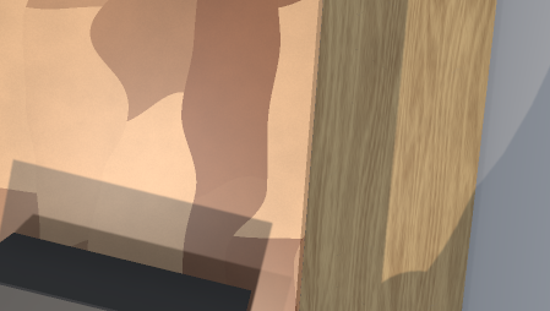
What depth does the camera see the point at column 92, row 235 at?
A. 37.0 cm
B. 22.4 cm
A.

nearer the camera? the point at column 381, row 152 or the point at column 516, row 119
A. the point at column 516, row 119
B. the point at column 381, row 152
A.

Can you tell how far the point at column 192, row 183 is from the camera?
A. 36.1 cm
B. 73.1 cm
A.

